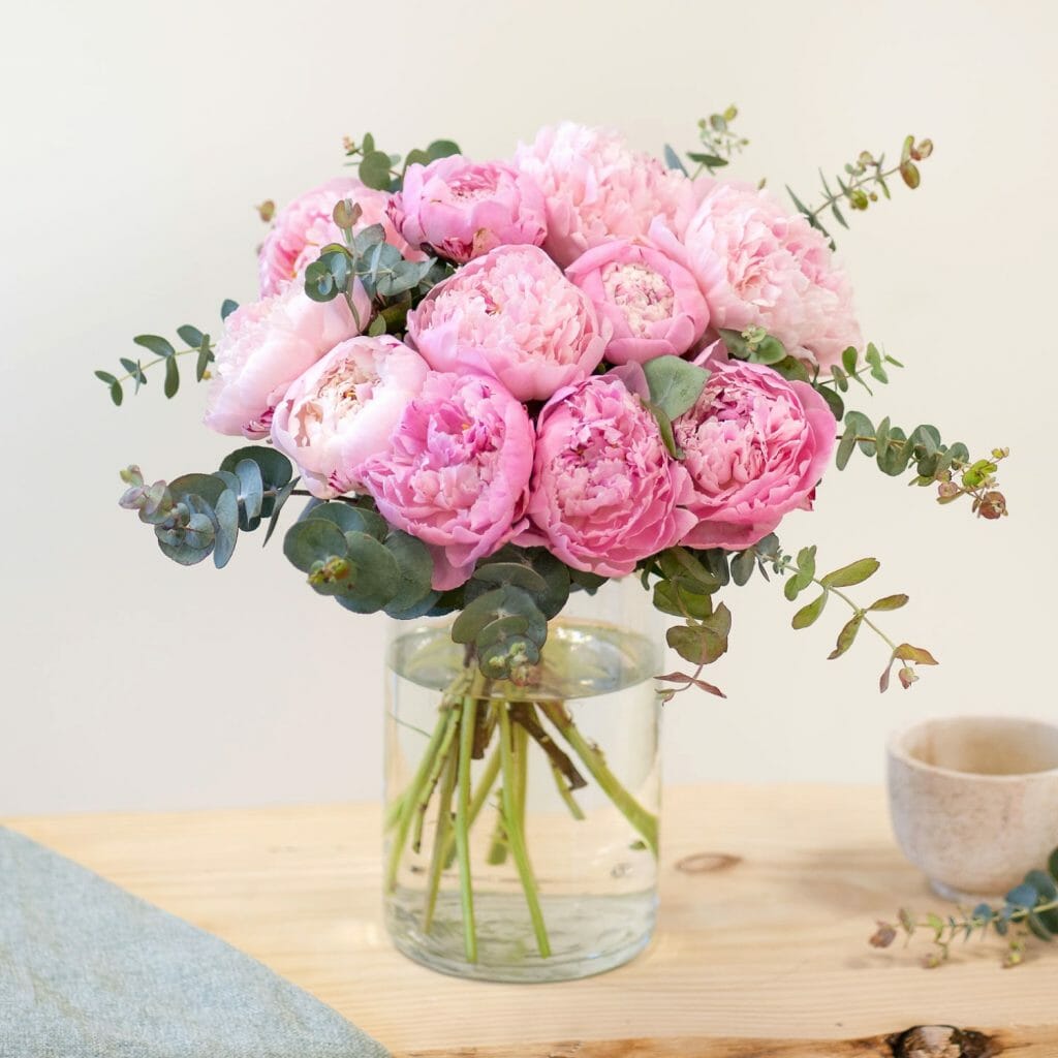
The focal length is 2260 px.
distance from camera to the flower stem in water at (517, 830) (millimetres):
1127
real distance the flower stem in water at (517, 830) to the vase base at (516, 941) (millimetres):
59
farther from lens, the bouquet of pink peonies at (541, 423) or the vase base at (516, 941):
vase base
